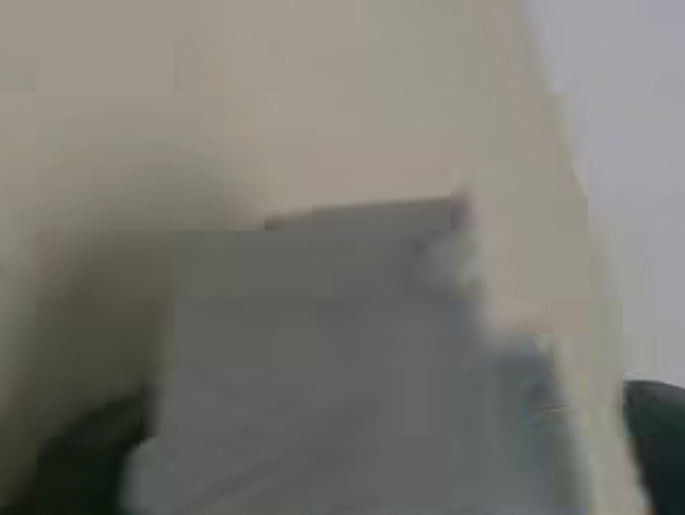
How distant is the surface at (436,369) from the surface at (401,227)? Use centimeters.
2.0

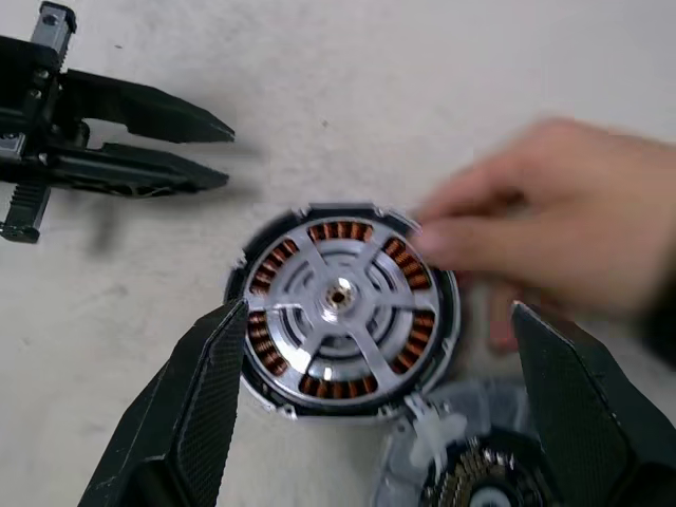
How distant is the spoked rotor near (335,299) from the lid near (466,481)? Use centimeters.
7.5

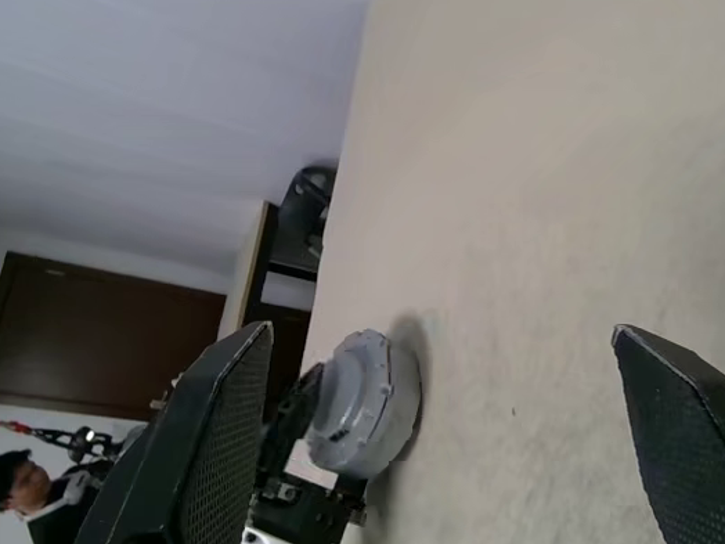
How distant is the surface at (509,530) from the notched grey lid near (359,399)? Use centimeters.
11.7

